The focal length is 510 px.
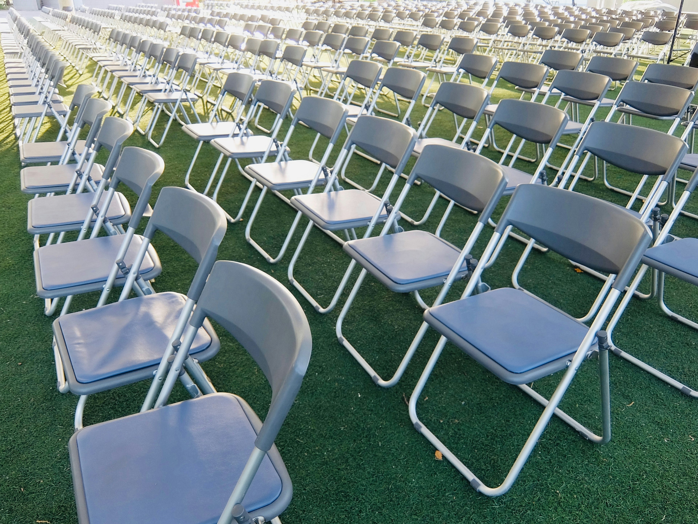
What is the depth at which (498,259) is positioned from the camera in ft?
10.9

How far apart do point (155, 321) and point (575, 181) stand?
261 centimetres

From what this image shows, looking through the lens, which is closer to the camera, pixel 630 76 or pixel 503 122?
pixel 503 122

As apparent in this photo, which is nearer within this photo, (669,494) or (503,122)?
(669,494)

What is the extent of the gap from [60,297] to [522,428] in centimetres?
232

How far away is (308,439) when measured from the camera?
2000mm

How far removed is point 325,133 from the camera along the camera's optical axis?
328cm

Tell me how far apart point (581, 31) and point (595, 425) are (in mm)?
6774

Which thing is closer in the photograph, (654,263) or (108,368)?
(108,368)

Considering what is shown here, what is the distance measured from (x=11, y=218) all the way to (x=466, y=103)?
3.41 meters

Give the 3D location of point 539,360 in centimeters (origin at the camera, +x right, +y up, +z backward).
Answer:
(61, -31, -163)

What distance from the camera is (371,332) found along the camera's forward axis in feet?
8.58

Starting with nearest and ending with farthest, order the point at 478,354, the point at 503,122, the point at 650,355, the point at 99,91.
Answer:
the point at 478,354 → the point at 650,355 → the point at 503,122 → the point at 99,91

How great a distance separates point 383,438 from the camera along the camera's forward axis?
201 centimetres

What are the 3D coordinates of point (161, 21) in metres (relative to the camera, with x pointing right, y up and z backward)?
(-3.76, 4.82, -10.18)

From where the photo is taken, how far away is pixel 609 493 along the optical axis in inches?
70.9

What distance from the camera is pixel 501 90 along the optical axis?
8.05 metres

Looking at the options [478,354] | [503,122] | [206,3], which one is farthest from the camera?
[206,3]

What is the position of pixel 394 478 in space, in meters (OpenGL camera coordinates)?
(0.17, -0.79, -1.85)

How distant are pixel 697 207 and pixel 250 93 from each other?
3615 mm

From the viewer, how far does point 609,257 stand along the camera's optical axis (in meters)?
1.74

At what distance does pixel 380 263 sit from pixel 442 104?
2082 millimetres

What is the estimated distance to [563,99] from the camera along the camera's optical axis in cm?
480
